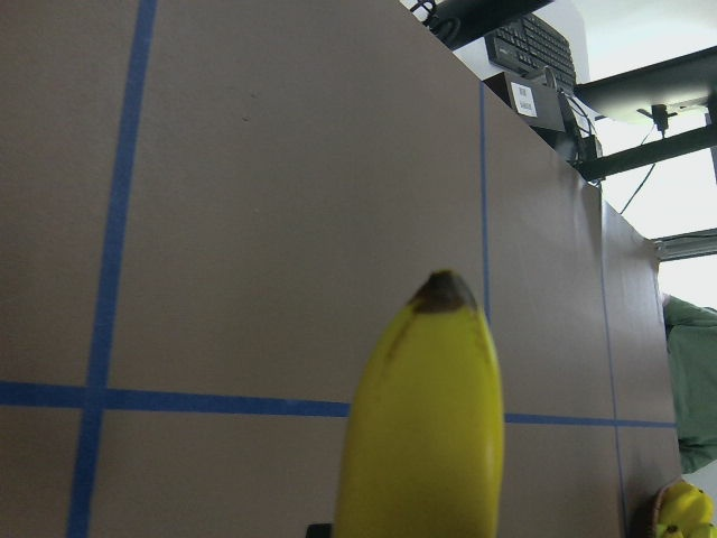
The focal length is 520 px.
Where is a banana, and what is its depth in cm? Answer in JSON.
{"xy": [421, 460], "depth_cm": 12.3}
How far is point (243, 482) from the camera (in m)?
0.311
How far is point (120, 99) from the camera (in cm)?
28.7
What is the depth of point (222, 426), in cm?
30.5
